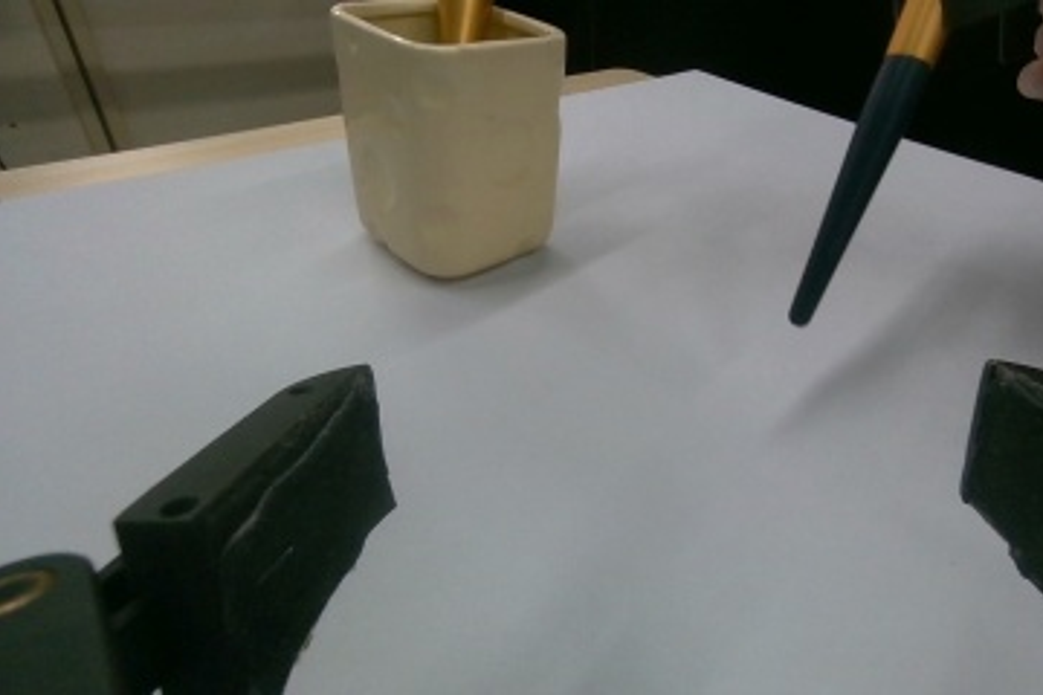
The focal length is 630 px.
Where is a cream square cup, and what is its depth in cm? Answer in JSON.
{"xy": [450, 108], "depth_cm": 24.9}
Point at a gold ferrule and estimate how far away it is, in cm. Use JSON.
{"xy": [919, 36], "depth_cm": 20.9}
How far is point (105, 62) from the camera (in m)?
1.14
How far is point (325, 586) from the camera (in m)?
0.07
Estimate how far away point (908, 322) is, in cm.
32.6
